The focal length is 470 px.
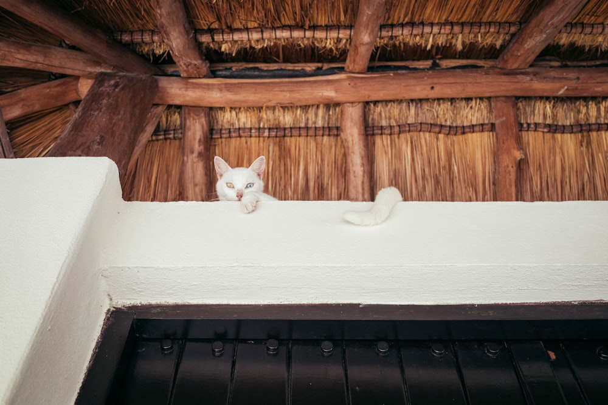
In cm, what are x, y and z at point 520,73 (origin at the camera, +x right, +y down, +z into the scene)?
(96, -58, 211)

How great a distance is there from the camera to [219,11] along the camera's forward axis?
184 centimetres

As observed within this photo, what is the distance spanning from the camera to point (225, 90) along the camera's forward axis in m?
2.13

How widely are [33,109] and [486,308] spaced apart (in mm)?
1918

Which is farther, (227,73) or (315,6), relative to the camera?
(227,73)

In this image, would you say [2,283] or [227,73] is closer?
[2,283]

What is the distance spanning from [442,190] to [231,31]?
1.18m

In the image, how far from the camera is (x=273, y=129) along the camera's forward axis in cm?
230

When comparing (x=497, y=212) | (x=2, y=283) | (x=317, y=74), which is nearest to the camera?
(x=2, y=283)

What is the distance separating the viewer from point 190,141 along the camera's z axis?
2189mm

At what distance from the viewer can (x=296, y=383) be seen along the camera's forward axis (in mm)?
949

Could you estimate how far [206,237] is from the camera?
3.67ft

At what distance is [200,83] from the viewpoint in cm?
212

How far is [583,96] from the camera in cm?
217

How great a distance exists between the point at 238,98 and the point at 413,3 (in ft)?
2.76

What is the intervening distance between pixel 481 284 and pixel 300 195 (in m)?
1.32

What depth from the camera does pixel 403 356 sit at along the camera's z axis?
1006mm

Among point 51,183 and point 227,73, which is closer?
point 51,183

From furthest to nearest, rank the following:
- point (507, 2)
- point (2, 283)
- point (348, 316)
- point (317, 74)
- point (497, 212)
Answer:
point (317, 74) → point (507, 2) → point (497, 212) → point (348, 316) → point (2, 283)

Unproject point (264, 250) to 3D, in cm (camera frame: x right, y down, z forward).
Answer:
(-9, 11, 108)

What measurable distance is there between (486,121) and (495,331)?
144 cm

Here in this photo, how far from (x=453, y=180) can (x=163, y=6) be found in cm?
144

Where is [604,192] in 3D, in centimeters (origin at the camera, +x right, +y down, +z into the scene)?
(140, -5, 221)
